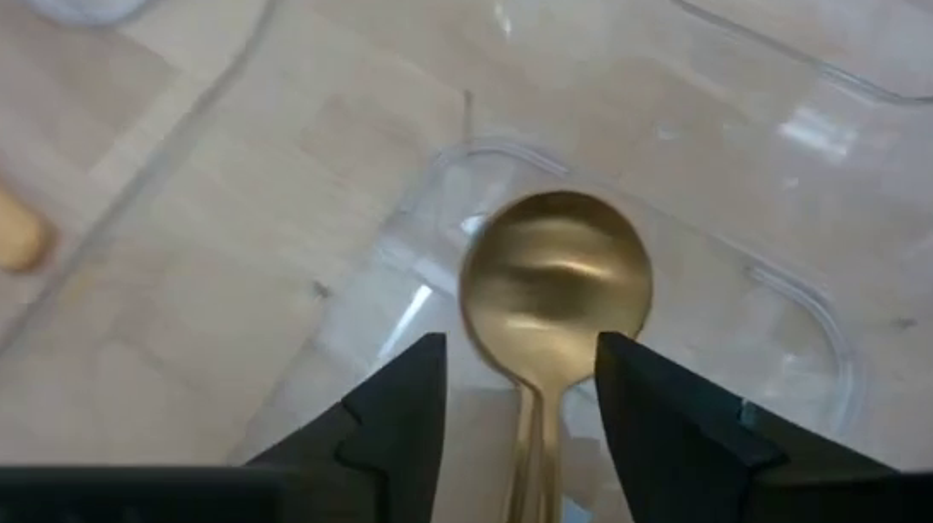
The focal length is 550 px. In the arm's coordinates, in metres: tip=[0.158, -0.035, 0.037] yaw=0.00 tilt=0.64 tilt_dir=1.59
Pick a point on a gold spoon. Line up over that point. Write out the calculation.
Gold spoon: pixel (556, 275)
Going straight down, the gripper lands at: (512, 365)
Gap right in the picture ≈ 0.012 m
Gap up in the picture ≈ 0.023 m
Picture right, in the arm's axes = (cos(yaw), sin(yaw)) = (cos(0.00), sin(0.00)) = (1.000, 0.000)
Picture up, in the arm's axes = (-sin(yaw), cos(yaw)) = (0.000, 1.000)
Move = gap right · picture right + gap up · picture up = 0.012 · (1.000, 0.000) + 0.023 · (0.000, 1.000) = (0.012, 0.023) m
Target = tip + move = (0.158, -0.035) + (0.012, 0.023) = (0.170, -0.012) m
Distance to move = √(0.012² + 0.023²) = 0.026 m
Already lined up (within 0.02 m)? 0.026 ≥ 0.02, so no
